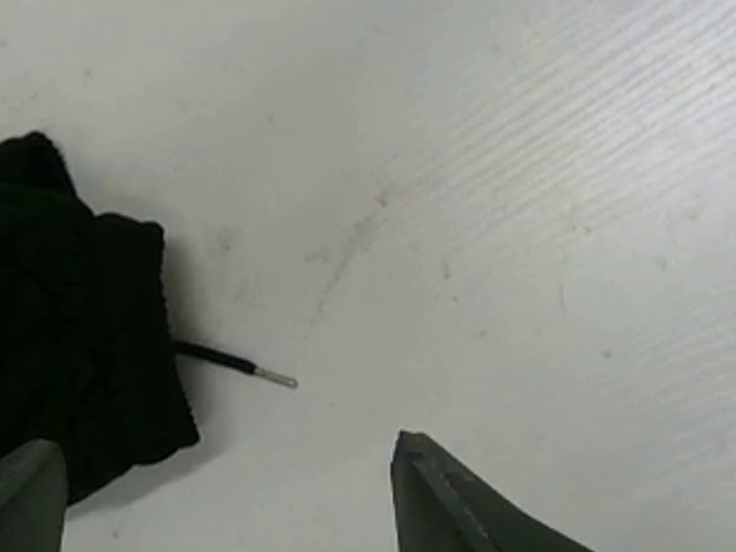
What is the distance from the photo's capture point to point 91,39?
375 mm

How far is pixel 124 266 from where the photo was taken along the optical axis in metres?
0.329

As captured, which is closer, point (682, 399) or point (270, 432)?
point (682, 399)

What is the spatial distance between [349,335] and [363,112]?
0.259 ft

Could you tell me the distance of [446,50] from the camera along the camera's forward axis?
1.082 feet

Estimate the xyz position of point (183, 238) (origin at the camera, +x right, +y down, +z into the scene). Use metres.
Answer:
(-0.071, -0.014, 0.357)

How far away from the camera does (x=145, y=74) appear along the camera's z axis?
366mm

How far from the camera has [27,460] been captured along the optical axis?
0.126m

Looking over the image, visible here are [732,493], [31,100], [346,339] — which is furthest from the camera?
[31,100]

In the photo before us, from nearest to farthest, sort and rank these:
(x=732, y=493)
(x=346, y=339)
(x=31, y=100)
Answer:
(x=732, y=493) < (x=346, y=339) < (x=31, y=100)

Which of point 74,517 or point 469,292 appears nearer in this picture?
point 469,292

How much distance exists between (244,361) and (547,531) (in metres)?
0.251

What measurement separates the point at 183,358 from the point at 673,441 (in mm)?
175

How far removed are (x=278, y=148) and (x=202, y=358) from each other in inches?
3.29

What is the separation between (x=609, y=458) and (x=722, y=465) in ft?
0.108

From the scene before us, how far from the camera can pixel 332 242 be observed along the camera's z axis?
13.31 inches

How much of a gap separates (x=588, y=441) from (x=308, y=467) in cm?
9.7

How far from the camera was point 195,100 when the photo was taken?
14.13 inches

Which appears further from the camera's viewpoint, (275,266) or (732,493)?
(275,266)

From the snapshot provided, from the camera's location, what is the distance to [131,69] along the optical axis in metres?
0.368

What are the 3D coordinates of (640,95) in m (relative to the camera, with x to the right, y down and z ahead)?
(0.085, -0.056, 0.310)

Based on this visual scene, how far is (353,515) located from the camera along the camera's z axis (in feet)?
1.082

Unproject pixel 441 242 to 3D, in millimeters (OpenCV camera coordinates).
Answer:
(24, -11, 326)
